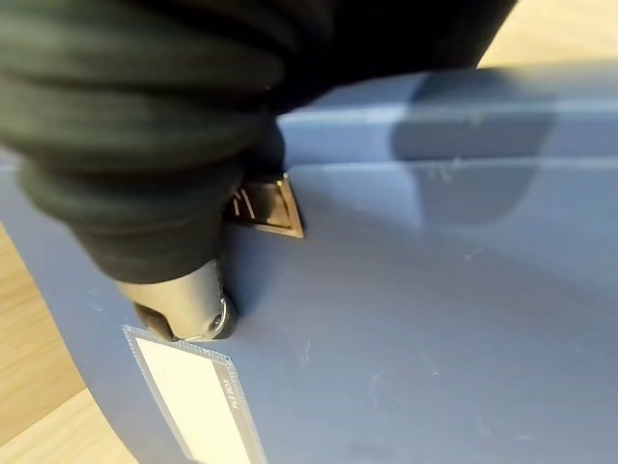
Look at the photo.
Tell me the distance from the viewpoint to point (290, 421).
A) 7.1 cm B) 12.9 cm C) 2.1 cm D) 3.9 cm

B

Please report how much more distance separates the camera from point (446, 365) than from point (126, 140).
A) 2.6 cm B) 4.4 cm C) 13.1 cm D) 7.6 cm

A

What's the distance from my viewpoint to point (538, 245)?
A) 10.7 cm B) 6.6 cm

B

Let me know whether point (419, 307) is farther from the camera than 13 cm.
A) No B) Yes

A

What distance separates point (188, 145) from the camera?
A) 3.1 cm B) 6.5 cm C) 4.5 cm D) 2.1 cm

B

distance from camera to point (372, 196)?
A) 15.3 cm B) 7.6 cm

B

